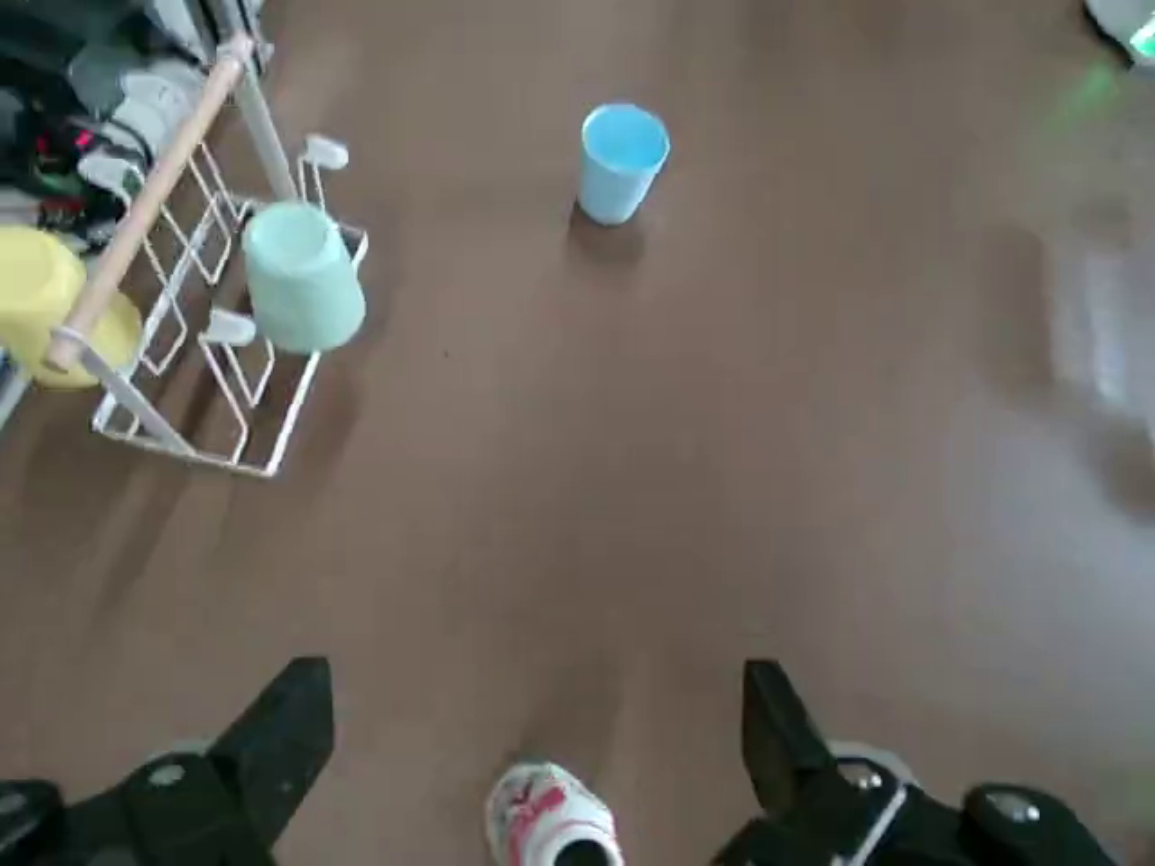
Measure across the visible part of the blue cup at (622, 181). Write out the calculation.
Actual size: about 10.3 cm
Edges: (619, 224), (628, 105)
Apparent size = sqrt((628 - 619)^2 + (224 - 105)^2) = 119 px
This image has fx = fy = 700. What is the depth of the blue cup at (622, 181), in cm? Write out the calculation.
Depth = focal length * actual size / apparent size = 700 * 10.3 / 119 = 60.6 cm
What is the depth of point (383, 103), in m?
0.673
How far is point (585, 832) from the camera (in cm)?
32.0
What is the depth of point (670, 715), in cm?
52.0
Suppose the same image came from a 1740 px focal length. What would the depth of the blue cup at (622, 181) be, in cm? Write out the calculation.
Depth = focal length * actual size / apparent size = 1740 * 10.3 / 119 = 150.6 cm
